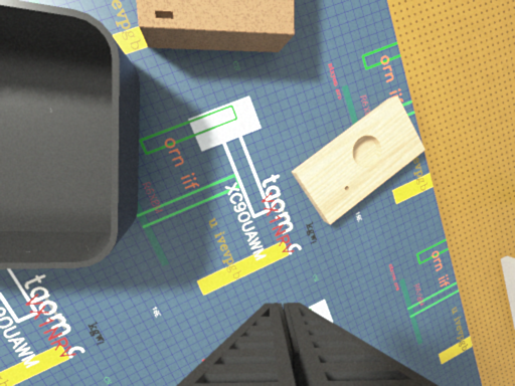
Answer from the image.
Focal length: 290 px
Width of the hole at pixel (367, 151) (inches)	1.3
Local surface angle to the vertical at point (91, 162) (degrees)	90
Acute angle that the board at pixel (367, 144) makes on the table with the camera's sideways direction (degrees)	35
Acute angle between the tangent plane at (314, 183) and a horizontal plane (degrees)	0
